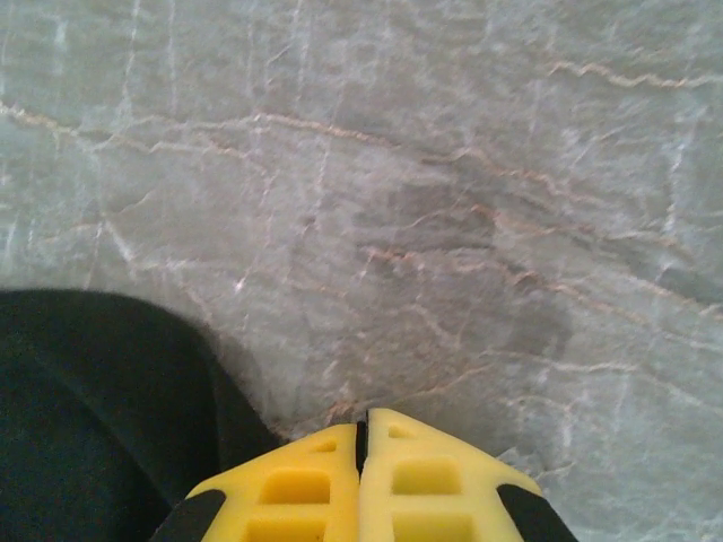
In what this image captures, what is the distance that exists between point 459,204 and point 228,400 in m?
0.065

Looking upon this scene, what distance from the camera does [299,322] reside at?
9.7 cm

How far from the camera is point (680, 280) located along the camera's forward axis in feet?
0.280

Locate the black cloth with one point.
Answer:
(90, 418)

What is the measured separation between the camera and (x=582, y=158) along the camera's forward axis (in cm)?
8.6

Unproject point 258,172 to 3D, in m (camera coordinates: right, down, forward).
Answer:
(-0.021, -0.022, 0.096)

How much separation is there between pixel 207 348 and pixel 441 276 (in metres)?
0.054

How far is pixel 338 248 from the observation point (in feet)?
0.310

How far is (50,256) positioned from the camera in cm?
10.4

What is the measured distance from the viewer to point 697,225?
0.276 ft

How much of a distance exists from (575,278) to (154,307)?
0.091m

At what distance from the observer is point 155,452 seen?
97 mm

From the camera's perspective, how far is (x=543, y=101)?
8.6cm

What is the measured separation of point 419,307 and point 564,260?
3.0 cm

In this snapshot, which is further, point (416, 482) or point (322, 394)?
point (322, 394)

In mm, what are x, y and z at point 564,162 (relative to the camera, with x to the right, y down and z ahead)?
(41, -22, 87)

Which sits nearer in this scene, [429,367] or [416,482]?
[416,482]
